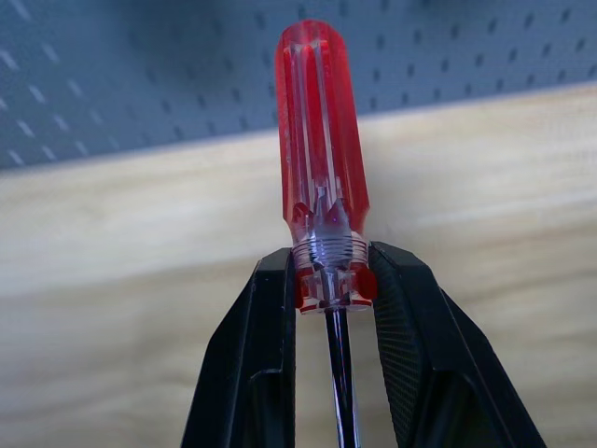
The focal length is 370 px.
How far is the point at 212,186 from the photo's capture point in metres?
0.259

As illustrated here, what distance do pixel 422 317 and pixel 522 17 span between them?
9.35 inches

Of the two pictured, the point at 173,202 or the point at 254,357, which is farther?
the point at 173,202

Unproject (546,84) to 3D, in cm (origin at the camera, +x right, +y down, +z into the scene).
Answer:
(17.9, -10.4, 26.0)

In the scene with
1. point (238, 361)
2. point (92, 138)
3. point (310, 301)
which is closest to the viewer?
point (238, 361)

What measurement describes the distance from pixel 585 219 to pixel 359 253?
0.211m

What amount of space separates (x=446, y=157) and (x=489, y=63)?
67 millimetres

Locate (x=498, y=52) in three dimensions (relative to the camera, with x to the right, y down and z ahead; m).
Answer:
(0.131, -0.115, 0.236)

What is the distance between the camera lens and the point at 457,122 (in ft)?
0.891

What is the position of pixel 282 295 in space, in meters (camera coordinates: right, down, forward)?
(-0.003, 0.014, 0.074)

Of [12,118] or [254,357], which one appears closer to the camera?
[254,357]

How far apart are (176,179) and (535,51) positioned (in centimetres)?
26.0

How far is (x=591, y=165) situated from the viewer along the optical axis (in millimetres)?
244

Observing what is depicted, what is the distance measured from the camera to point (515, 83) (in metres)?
0.257

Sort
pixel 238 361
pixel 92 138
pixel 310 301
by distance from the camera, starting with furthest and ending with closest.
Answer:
pixel 92 138, pixel 310 301, pixel 238 361

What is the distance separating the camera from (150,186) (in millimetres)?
264

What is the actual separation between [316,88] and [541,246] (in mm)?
187

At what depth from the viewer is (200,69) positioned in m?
0.222

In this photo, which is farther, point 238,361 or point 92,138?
point 92,138

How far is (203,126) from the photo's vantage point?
0.865ft

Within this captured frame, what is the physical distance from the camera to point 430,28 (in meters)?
0.217

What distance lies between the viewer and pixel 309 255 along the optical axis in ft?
0.305
